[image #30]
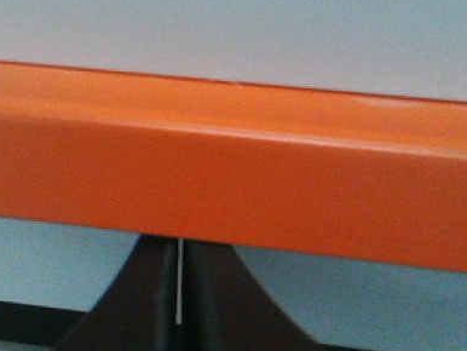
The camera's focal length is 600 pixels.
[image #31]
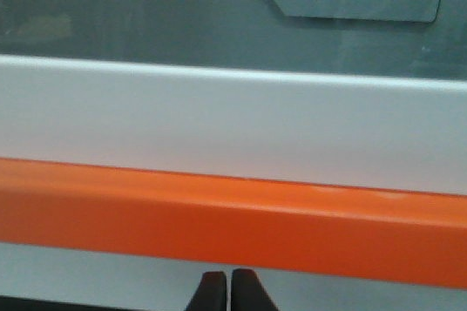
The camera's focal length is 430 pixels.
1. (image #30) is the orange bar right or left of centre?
right
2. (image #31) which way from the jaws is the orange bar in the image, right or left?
right
